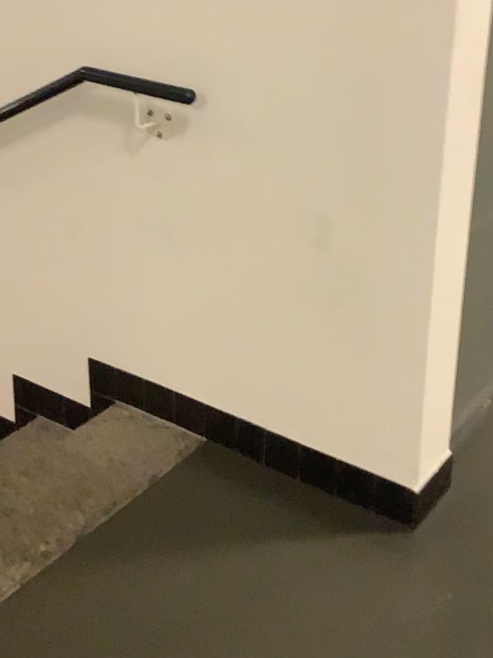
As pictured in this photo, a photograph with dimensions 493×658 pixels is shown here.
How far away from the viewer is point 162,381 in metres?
2.65

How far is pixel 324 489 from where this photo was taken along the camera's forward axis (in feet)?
8.00

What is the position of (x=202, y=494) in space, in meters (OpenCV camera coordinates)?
(-0.10, 0.37, 2.44)

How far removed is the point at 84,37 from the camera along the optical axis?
7.77 feet

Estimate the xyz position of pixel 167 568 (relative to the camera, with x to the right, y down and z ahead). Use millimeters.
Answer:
(-160, 485, 2228)

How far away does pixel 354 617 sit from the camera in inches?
82.6

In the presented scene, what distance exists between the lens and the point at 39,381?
9.69ft

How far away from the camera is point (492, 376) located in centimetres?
273

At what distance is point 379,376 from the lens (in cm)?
223

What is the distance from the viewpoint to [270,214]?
2.24 meters

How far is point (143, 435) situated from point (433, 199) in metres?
1.02

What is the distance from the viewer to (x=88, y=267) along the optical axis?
8.72 feet

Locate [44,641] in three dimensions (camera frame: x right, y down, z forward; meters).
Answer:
(-0.37, 0.57, 2.05)
